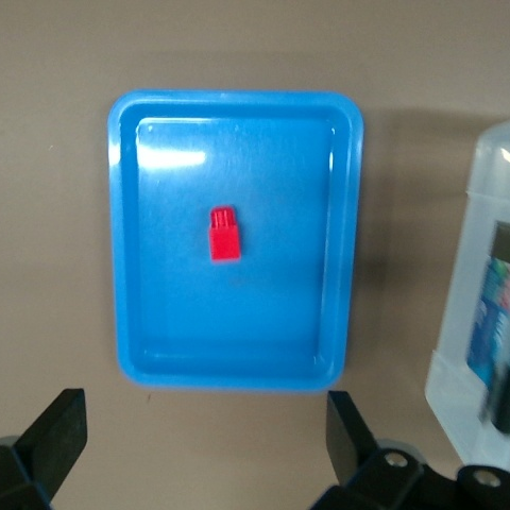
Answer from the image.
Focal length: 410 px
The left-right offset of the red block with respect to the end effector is 0.3 centimetres to the right.
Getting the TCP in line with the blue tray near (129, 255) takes 10.6 centimetres to the left and 4.0 centimetres up.
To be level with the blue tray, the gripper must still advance 30.6 centimetres.
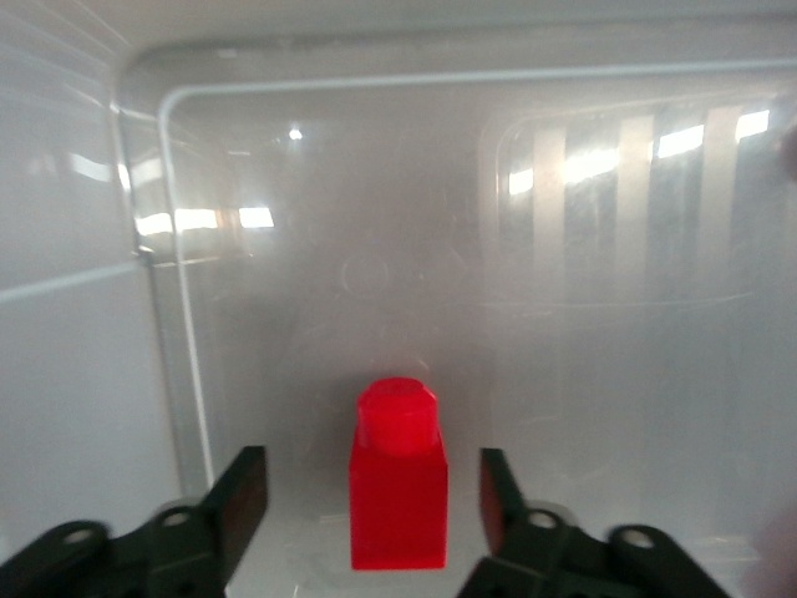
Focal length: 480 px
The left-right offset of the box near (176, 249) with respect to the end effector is 7.1 centimetres to the left.
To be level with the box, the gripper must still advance 1.6 centimetres.
